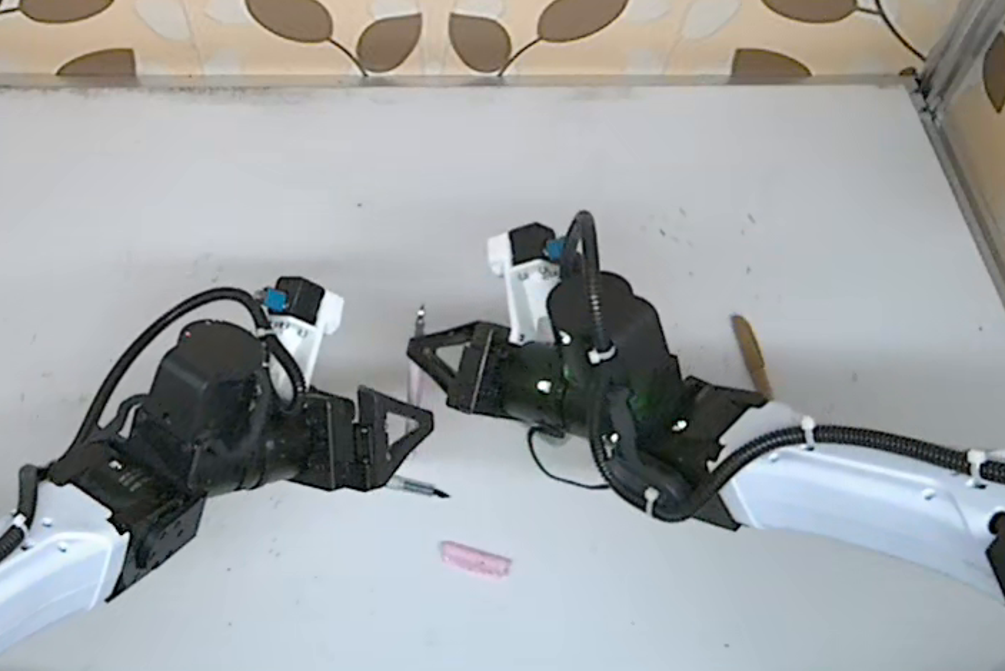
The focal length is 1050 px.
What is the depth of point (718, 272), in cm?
106.0
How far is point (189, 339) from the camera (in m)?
0.657
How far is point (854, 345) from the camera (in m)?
1.001
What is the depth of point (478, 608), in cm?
86.0
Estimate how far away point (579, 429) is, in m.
0.711
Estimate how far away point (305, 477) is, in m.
0.742
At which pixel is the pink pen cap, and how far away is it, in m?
(463, 554), 0.876 m
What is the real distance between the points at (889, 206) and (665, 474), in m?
0.612
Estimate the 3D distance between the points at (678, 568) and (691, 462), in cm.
27.9
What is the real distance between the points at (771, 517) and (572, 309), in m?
0.167
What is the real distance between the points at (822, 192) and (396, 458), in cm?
62.8
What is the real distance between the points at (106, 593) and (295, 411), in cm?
17.5
